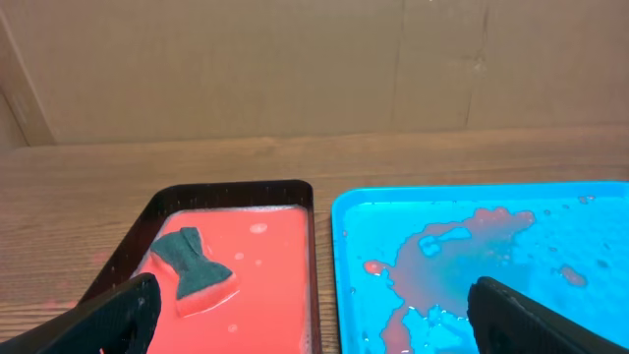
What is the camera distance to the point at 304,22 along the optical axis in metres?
0.530

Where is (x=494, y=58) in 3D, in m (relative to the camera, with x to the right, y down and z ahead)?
(0.319, -0.212, 0.562)

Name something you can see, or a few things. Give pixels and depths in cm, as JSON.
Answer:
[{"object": "red tray", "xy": [265, 265], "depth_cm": 32.4}]

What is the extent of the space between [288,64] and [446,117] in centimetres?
31.6

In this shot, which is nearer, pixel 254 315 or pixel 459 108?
pixel 254 315

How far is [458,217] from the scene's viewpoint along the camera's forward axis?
38.2 cm

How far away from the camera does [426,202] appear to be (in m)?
0.412

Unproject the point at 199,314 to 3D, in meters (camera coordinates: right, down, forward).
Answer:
(-0.102, 0.119, 0.278)

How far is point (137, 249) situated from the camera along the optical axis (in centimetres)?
32.4

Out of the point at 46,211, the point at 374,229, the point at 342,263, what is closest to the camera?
the point at 342,263

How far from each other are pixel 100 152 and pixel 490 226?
2.117 ft

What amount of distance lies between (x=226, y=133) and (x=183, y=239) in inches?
13.76

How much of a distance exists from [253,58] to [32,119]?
0.446 meters

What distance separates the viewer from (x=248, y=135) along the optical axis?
626mm

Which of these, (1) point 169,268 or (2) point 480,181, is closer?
(1) point 169,268

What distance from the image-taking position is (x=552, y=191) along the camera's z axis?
16.23 inches

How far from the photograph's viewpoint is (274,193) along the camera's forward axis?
39.8 cm

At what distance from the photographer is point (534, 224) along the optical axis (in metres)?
0.366
